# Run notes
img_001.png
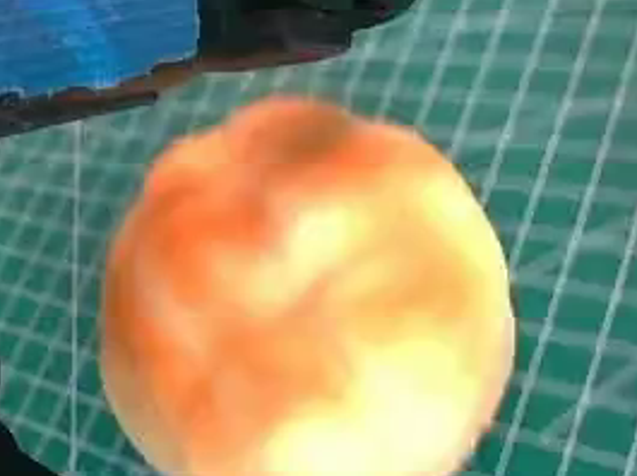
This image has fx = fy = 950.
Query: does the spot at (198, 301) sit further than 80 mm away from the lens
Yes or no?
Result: yes
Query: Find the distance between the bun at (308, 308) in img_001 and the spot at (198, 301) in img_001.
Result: It comes to 18 mm.
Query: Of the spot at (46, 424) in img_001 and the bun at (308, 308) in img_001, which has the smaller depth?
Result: The bun at (308, 308) in img_001, I think.
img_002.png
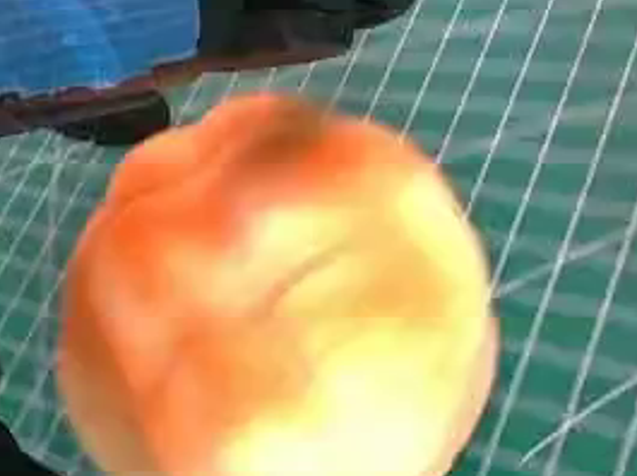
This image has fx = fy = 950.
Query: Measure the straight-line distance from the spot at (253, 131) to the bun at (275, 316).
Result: Estimated: 36 mm.
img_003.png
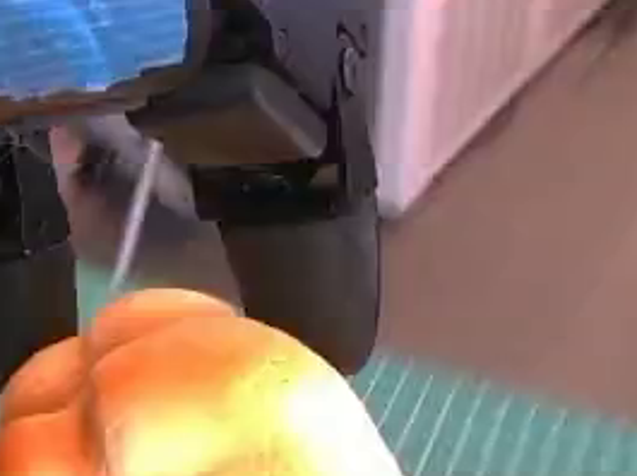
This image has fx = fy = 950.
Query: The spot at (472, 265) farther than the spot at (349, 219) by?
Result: Close to 1485 mm.
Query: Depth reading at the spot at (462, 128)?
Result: Estimated at 1873 mm.
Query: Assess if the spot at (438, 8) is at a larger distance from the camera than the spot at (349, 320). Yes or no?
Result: yes
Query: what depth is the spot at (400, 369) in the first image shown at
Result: Somewhere near 141 mm.
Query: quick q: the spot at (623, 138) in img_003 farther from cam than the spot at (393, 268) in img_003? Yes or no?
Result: yes
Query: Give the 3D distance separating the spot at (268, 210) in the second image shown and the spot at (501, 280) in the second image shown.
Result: About 56 mm apart.
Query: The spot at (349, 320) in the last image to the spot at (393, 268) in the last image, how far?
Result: Around 1467 mm.
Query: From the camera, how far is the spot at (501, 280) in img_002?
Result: Roughly 175 mm.
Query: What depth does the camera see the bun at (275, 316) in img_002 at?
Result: About 132 mm from the camera.
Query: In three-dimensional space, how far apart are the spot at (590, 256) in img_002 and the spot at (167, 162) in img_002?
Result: Estimated: 75 mm.
